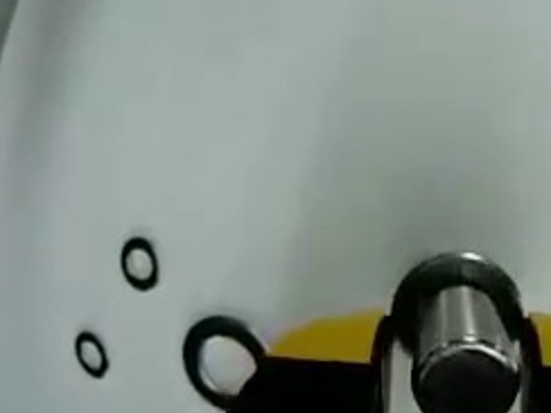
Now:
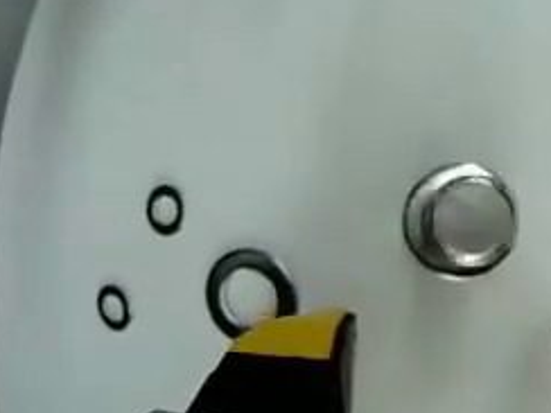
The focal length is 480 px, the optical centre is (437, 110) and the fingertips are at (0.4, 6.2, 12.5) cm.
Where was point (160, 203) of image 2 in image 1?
[135, 256]
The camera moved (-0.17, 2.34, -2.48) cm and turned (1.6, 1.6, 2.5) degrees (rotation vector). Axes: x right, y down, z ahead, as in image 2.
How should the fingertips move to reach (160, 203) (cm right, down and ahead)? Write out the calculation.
Same point in image 1: (135, 256)
Lens distortion: too large to triangulate
Depth by eye: about 15.8 cm
Right of the camera: about -10.5 cm
Down from the camera: about 3.5 cm
From the fingertips = (right, down, depth) - fingertips = (-10.5, 3.5, 15.8) - (0.4, 6.2, 12.5) = (-10.9, -2.7, 3.3) cm
Would closing now pinch that exact spot? no
